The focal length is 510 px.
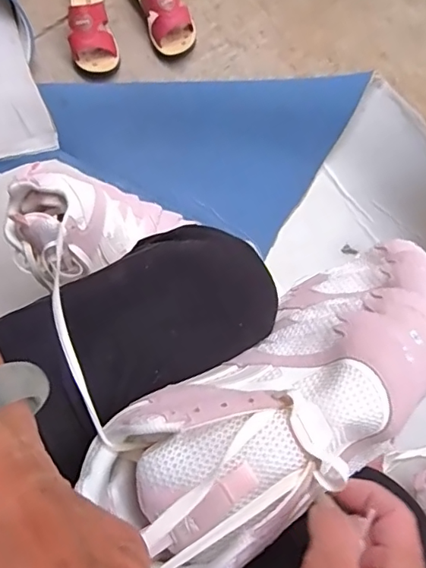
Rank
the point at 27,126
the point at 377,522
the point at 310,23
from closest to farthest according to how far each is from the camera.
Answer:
the point at 377,522, the point at 27,126, the point at 310,23

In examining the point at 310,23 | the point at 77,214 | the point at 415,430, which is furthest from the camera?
the point at 310,23

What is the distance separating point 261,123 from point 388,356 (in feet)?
2.108

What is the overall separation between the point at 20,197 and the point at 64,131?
0.325m

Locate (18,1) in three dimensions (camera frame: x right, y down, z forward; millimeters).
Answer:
(-371, -538, 952)

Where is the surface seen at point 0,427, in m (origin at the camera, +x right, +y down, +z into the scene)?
(-0.068, 0.046, 0.161)

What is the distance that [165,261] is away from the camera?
35.7 centimetres

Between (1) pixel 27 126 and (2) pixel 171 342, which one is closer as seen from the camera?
(2) pixel 171 342

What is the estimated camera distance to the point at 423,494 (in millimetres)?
673

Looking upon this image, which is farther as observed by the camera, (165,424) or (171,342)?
(171,342)

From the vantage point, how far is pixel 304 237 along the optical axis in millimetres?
917

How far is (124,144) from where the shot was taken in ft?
2.943

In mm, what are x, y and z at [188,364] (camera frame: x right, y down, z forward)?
(-17, 56, 349)

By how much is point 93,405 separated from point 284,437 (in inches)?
4.93

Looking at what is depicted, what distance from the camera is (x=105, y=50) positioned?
0.939m

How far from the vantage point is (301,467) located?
0.306 meters

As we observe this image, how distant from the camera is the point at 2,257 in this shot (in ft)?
2.989

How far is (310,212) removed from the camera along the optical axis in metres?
0.914

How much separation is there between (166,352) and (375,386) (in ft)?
0.438

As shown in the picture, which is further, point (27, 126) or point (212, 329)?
point (27, 126)

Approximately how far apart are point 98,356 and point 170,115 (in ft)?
2.138

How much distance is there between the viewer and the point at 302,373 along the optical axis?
33.5 centimetres

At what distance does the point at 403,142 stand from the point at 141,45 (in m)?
0.530
